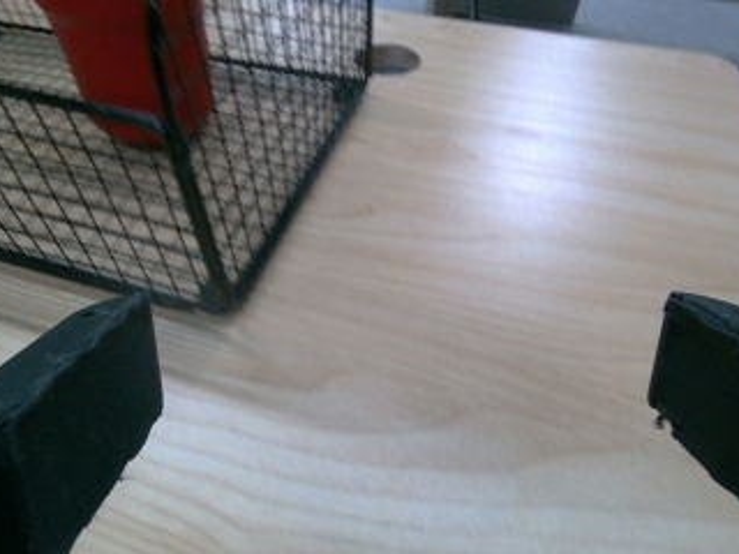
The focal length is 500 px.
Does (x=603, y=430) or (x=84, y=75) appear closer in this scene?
(x=603, y=430)

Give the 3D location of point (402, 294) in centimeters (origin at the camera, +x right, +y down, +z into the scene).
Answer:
(1.5, 0.8, 22.8)

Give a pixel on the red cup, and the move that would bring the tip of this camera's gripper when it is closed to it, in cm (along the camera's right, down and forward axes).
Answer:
[121, 56], offset (-12.6, -11.2, 12.5)

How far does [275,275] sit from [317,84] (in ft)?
0.544

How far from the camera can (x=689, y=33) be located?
75.21 inches

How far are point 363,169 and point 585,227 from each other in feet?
0.402

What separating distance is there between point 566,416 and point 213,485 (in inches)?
5.21

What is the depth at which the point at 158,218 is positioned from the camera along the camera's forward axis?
25.0cm

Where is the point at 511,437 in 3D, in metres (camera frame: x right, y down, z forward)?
(0.053, 0.059, 0.187)

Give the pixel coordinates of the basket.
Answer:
[222,245]

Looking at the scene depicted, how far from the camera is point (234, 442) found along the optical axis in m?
0.184

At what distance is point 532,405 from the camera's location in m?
0.195

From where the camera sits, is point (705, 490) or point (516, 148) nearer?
point (705, 490)

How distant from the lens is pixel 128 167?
27.4 cm

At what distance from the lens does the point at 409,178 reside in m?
0.282

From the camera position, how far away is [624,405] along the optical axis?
19.5 centimetres

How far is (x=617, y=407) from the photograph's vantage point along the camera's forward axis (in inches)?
7.67

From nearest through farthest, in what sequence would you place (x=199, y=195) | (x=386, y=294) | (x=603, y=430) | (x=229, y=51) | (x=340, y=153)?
1. (x=199, y=195)
2. (x=603, y=430)
3. (x=386, y=294)
4. (x=340, y=153)
5. (x=229, y=51)

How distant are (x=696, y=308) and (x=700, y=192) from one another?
0.815 feet
